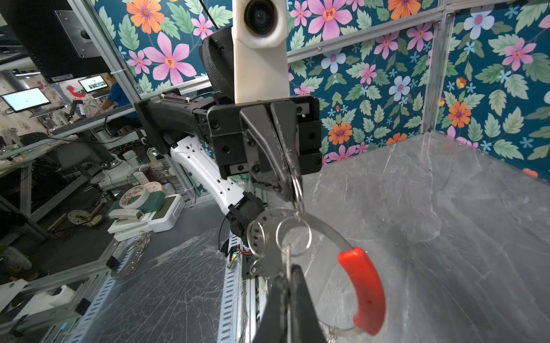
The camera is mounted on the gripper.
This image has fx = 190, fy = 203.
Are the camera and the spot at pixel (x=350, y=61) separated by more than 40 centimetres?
yes
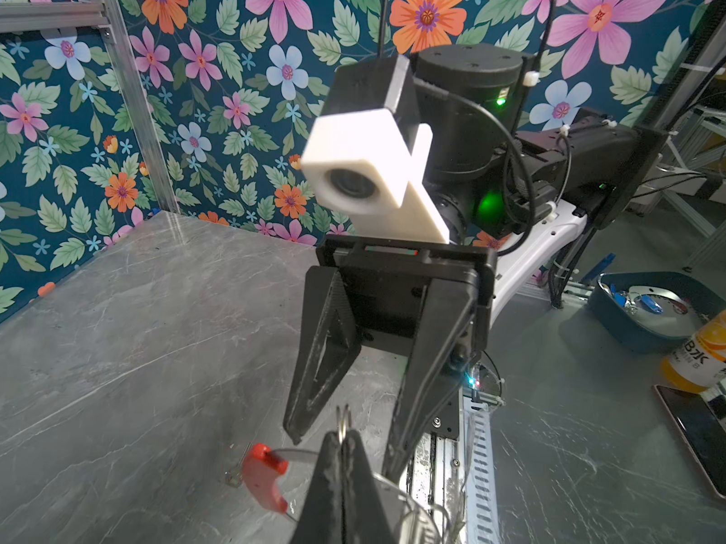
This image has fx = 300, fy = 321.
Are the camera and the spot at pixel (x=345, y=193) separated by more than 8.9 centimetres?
yes
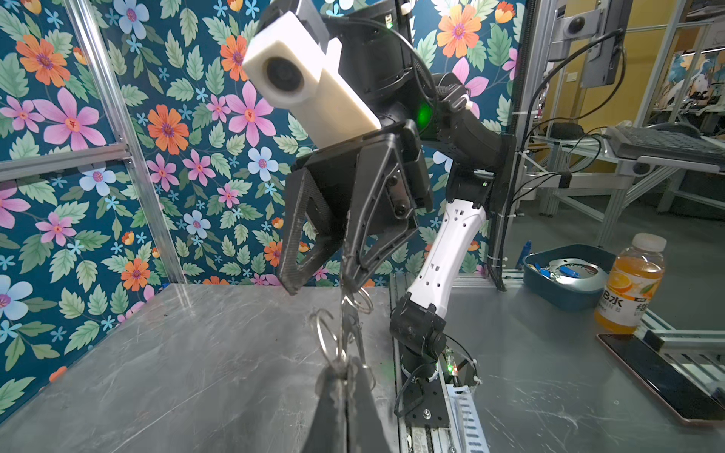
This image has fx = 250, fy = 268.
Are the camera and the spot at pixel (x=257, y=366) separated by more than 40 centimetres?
yes
